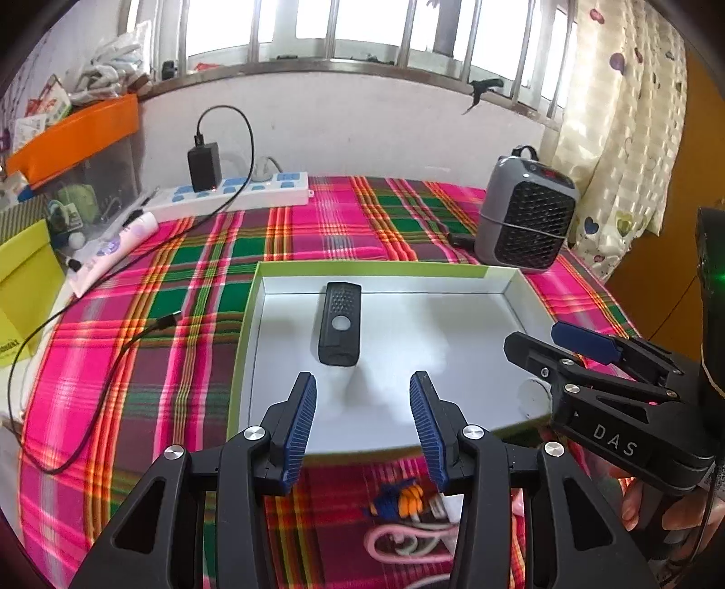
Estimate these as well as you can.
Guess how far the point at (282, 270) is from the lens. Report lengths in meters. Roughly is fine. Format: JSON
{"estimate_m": 0.21}
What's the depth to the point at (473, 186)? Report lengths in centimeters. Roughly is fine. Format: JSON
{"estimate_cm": 57}
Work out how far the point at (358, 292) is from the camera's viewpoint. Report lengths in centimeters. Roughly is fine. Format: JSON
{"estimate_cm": 21}
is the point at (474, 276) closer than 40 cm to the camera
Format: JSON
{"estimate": true}
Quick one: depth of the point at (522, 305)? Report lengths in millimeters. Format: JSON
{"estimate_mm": 235}
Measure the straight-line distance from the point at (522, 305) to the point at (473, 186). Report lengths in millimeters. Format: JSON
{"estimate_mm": 449}
